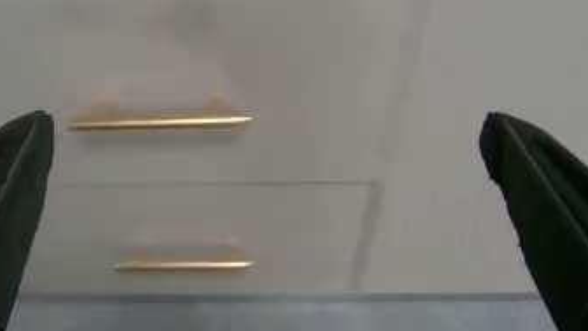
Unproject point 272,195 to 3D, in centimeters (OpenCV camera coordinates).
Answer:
(-2.4, 3.1, 60.7)

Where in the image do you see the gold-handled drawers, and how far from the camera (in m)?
[161, 55], 0.448 m

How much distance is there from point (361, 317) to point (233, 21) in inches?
18.53

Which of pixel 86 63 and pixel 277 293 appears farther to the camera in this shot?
pixel 277 293

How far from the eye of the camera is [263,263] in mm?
722

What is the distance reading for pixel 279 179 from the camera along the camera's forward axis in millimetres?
586

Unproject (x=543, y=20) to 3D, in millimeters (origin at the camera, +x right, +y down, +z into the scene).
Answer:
(192, -113, 461)

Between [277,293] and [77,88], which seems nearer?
[77,88]

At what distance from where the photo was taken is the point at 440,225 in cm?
67.8

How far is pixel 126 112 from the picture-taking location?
49.3cm

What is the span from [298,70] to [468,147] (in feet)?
0.657

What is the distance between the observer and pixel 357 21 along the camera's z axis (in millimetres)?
443

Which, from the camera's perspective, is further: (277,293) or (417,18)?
(277,293)

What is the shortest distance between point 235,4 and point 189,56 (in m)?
0.062

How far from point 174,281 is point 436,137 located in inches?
15.49

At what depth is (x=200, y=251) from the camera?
68.6 cm

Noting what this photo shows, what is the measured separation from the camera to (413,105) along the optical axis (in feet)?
1.713

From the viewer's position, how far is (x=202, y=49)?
447mm
